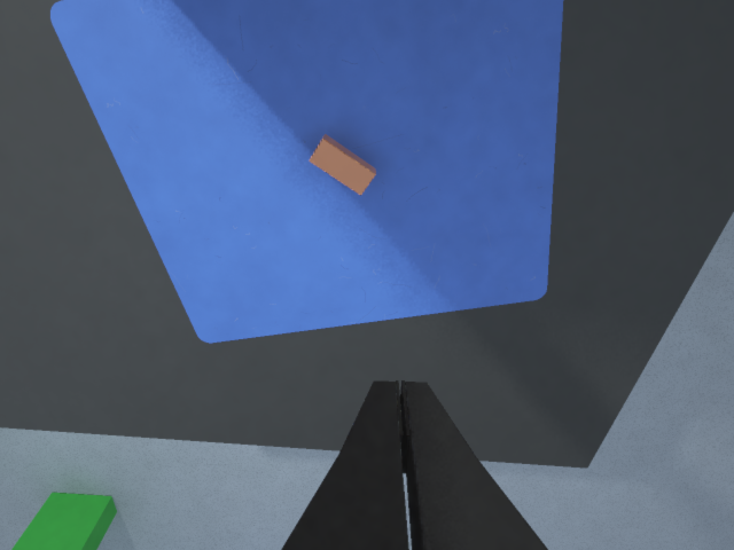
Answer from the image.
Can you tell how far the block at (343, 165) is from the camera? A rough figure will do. 367 millimetres
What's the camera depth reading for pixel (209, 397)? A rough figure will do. 540 millimetres
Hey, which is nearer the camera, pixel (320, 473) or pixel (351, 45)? Pixel (351, 45)
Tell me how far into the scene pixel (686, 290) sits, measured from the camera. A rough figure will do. 454 millimetres
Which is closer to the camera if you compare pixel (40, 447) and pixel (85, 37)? Pixel (85, 37)
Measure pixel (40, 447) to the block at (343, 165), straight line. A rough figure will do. 1802 millimetres
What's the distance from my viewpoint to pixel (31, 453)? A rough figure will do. 1531 millimetres
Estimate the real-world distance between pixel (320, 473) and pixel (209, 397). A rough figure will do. 1202 millimetres
